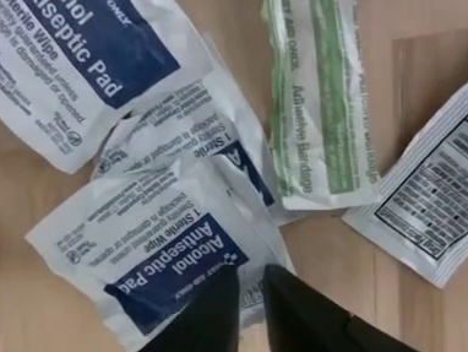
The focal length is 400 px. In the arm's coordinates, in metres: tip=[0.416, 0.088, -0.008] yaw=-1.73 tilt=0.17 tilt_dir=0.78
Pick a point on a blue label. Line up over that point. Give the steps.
Blue label: at (152, 290)
Where the gripper would land: (262, 285)
Gap right in the picture ≈ -0.029 m
Gap up in the picture ≈ 0.000 m
Picture right, in the arm's axes = (cos(yaw), sin(yaw)) = (cos(-1.73), sin(-1.73)) = (-0.159, -0.987)
Picture up, in the arm's axes = (-sin(yaw), cos(yaw)) = (0.987, -0.159)
Move = gap right × picture right + gap up × picture up = -0.029 × (-0.159, -0.987) + 0.000 × (0.987, -0.159) = (0.005, 0.029) m
Target = tip + move = (0.416, 0.088) + (0.005, 0.029) = (0.421, 0.117) m
Length of the move = √(0.005² + 0.029²) = 0.029 m
Lined up to begin with (within 0.02 m)? 0.029 ≥ 0.02, so no
